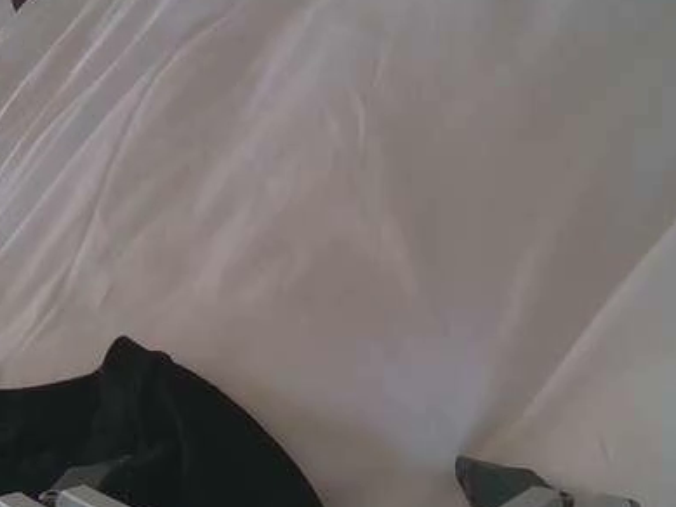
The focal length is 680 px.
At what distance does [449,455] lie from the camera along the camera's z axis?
0.192 metres

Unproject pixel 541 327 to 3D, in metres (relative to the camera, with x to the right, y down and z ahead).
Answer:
(0.060, 0.022, 0.207)

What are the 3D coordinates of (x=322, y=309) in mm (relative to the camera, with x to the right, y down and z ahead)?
(-6, 21, 247)

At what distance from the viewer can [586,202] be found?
23.2cm

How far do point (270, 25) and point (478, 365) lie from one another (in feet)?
0.971

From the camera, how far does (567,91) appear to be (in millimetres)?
267

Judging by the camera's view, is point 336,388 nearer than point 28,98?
Yes

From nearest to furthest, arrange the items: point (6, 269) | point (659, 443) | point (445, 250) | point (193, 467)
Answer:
point (659, 443)
point (193, 467)
point (445, 250)
point (6, 269)

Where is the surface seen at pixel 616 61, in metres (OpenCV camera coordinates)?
(0.100, -0.069, 0.266)

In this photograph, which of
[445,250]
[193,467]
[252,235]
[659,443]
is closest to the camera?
[659,443]

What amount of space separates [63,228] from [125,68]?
0.554 ft

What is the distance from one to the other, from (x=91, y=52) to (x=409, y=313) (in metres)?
0.500

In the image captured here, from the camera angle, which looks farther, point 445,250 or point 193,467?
point 445,250

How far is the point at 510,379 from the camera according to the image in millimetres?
200

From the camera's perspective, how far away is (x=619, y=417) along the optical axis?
17.7 centimetres

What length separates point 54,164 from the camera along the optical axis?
0.463 m

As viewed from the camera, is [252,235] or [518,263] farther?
[252,235]

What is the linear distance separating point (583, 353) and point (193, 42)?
0.368 metres

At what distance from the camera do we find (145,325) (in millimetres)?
294

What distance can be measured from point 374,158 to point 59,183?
9.68 inches

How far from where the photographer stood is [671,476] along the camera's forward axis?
6.36 inches

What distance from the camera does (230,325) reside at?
0.871 ft

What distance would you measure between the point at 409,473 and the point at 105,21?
0.632 metres
